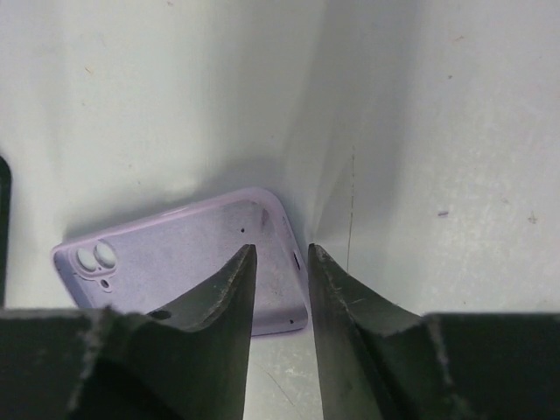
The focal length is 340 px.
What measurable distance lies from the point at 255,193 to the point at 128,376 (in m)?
0.13

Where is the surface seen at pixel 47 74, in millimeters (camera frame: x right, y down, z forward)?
(-122, -69, 183)

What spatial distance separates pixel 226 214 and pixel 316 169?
5.2 centimetres

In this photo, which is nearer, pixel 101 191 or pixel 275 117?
pixel 275 117

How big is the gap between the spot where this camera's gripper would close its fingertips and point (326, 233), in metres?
0.03

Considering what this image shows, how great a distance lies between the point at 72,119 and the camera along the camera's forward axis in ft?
0.61

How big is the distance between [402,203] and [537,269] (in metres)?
0.06

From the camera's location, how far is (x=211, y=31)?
14.8 cm

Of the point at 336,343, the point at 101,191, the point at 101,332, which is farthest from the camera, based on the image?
the point at 101,191

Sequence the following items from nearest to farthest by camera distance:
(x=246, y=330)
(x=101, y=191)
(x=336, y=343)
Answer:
1. (x=336, y=343)
2. (x=246, y=330)
3. (x=101, y=191)

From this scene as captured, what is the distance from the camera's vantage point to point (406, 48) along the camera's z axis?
0.419 feet

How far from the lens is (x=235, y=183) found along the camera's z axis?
0.17 metres

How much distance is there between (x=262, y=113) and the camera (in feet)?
0.50

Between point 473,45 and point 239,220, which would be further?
point 239,220

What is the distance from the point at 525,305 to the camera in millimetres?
141

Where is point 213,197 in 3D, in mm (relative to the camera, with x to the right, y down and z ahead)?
(-32, -4, 173)

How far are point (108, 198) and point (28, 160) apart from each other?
59 millimetres

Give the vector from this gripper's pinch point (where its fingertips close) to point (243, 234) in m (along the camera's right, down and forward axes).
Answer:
(-0.016, -0.002, 0.025)

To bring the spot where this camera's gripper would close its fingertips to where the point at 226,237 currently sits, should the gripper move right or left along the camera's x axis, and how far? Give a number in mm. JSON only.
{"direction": "left", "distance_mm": 26}

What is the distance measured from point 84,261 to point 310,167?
16.3 centimetres

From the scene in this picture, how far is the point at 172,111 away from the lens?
0.544ft

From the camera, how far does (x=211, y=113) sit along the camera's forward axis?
0.16 m

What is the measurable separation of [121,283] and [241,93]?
14.3cm

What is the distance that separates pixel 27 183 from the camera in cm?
21.3

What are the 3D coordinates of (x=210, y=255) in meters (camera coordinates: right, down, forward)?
(-0.037, 0.027, 0.185)

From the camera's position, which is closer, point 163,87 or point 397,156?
point 397,156

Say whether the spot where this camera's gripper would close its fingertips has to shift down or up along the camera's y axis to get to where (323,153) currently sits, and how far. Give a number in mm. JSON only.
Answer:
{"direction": "up", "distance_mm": 39}
